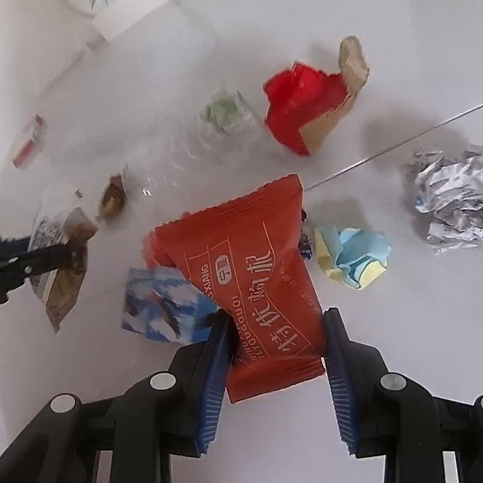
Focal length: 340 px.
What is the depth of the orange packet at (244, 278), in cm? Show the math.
True size: about 7.3 cm
Edges: (217, 205), (284, 388)
Apparent size = sqrt((284 - 217)^2 + (388 - 205)^2) = 195 px
Depth = focal length * true size / apparent size = 340 * 7.3 / 195 = 12.7 cm
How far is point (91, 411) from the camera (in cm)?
6.6
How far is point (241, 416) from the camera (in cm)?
20.0
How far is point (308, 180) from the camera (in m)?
0.252
